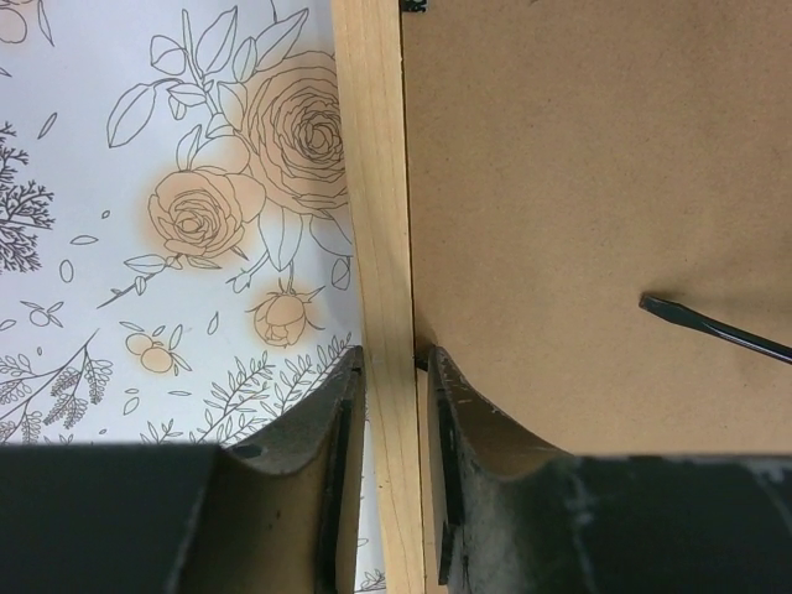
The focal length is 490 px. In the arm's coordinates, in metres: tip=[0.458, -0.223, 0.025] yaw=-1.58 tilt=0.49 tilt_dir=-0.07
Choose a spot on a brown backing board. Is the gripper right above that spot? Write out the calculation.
Brown backing board: pixel (600, 145)
Going straight down, the gripper lands at: (396, 362)
Gap right in the picture: about 0.055 m
Gap up in the picture: about 0.064 m
Picture right, in the arm's axes = (cos(yaw), sin(yaw)) = (cos(-1.58), sin(-1.58)) = (-0.009, -1.000)
Picture up, in the arm's axes = (-sin(yaw), cos(yaw)) = (1.000, -0.009)
Move = gap right * picture right + gap up * picture up = 0.055 * (-0.009, -1.000) + 0.064 * (1.000, -0.009) = (0.064, -0.056) m
Goal = tip + move = (0.458, -0.223) + (0.064, -0.056) = (0.522, -0.279) m
Distance to move = sqrt(0.064^2 + (-0.056)^2) = 0.085 m
Lined up (within 0.02 m)? 0.085 >= 0.02, so no
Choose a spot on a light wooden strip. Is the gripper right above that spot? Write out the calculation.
Light wooden strip: pixel (366, 24)
Going straight down, the gripper lands at: (396, 362)
Gap right in the picture: about -0.007 m
Gap up in the picture: about 0.091 m
Picture right, in the arm's axes = (cos(yaw), sin(yaw)) = (cos(-1.58), sin(-1.58)) = (-0.009, -1.000)
Picture up, in the arm's axes = (-sin(yaw), cos(yaw)) = (1.000, -0.009)
Move = gap right * picture right + gap up * picture up = -0.007 * (-0.009, -1.000) + 0.091 * (1.000, -0.009) = (0.091, 0.006) m
Goal = tip + move = (0.458, -0.223) + (0.091, 0.006) = (0.549, -0.217) m
Distance to move = sqrt(0.091^2 + 0.006^2) = 0.091 m
Lined up (within 0.02 m)? 0.091 >= 0.02, so no
